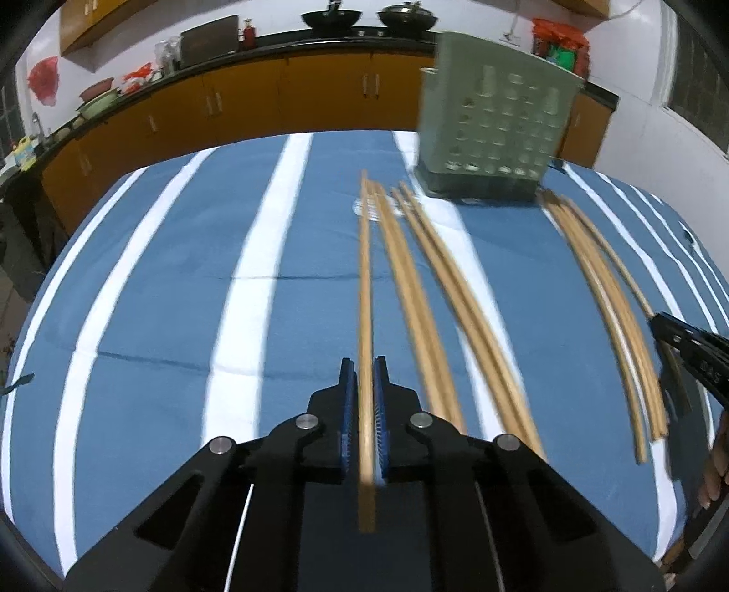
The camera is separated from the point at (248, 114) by 109 centimetres.
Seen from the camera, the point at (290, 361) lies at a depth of 14 centimetres.
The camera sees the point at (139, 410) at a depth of 11 centimetres.
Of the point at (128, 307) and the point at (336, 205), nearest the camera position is the point at (128, 307).
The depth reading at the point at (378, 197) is 22 centimetres.
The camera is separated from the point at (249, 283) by 17 centimetres.
